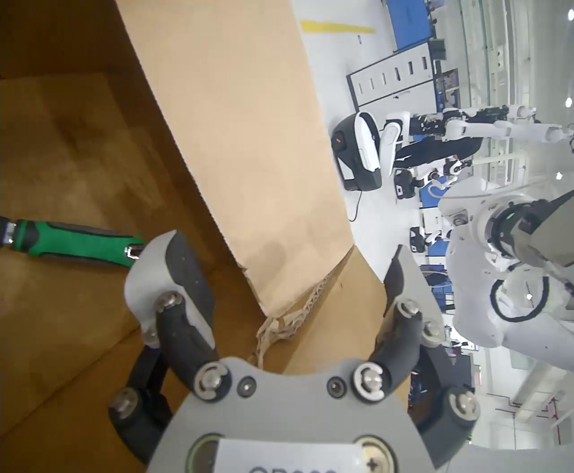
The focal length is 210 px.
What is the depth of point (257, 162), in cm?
14.2
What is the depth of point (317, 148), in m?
0.178
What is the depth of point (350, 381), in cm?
6.0
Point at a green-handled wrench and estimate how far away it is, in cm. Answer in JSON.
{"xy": [77, 244], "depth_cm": 14.7}
